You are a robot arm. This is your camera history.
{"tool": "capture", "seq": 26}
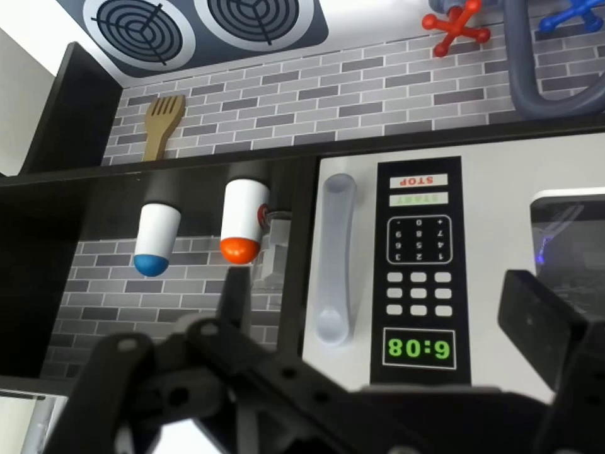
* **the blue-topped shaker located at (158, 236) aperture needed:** 0.03 m.
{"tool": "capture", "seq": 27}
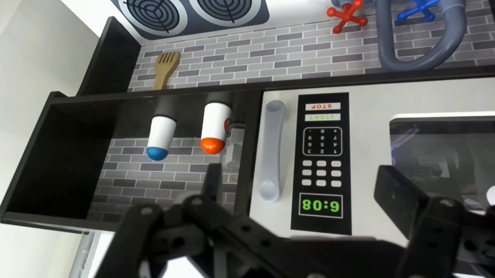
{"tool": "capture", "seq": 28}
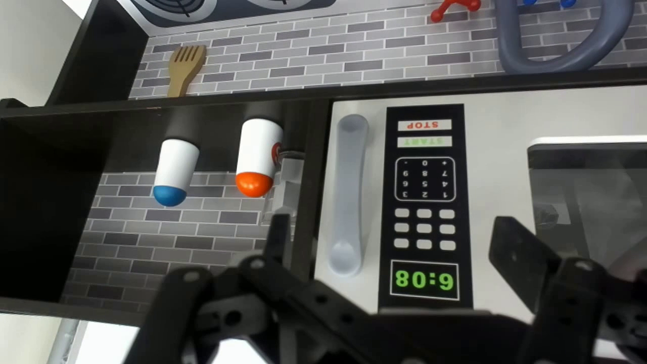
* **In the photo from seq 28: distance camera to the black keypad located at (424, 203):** 0.22 m.
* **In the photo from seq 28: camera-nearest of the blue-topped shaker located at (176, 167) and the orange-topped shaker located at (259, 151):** The orange-topped shaker.
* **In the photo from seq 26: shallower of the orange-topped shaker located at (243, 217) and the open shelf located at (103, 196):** The orange-topped shaker.
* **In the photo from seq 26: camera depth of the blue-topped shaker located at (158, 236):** 0.38 m.
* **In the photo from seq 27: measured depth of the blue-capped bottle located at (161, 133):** 0.38 m.
